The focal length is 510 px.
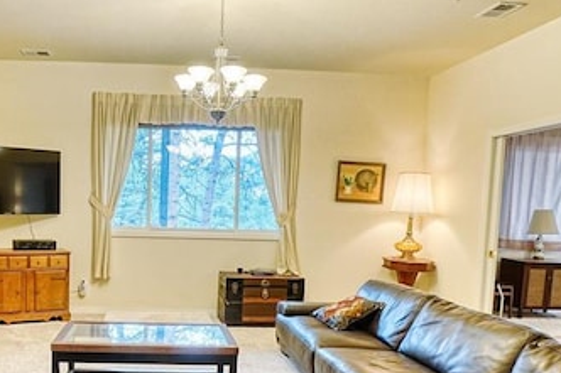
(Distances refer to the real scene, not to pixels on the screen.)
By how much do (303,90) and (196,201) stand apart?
1761 millimetres

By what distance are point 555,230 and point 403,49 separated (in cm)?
308

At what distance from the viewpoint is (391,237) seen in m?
6.48

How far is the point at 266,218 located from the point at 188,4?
9.15 ft

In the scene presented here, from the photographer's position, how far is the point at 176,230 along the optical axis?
19.2ft

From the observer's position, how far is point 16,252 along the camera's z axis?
481 centimetres

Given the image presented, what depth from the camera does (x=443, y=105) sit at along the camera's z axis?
6.31 m

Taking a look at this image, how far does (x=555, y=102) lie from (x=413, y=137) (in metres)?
1.97

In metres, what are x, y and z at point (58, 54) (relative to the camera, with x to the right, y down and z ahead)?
(-2.33, -1.39, 5.25)

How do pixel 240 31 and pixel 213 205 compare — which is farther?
pixel 213 205

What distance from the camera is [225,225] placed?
238 inches

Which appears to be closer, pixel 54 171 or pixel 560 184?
pixel 54 171

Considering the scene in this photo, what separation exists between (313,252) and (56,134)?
3269 millimetres

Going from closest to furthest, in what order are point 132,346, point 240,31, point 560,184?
point 132,346
point 240,31
point 560,184

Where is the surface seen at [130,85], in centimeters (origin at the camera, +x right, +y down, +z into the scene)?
(-169, -113, 573)

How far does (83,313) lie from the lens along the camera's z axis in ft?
17.7

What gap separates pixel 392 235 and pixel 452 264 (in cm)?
83

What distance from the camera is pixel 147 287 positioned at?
5.72 m

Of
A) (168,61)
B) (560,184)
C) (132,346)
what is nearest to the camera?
(132,346)

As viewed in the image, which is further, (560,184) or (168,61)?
(560,184)

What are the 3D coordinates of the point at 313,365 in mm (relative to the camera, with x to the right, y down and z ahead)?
(206, 1163, 3308)

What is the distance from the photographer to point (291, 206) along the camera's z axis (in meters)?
6.09

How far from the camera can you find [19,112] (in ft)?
17.8
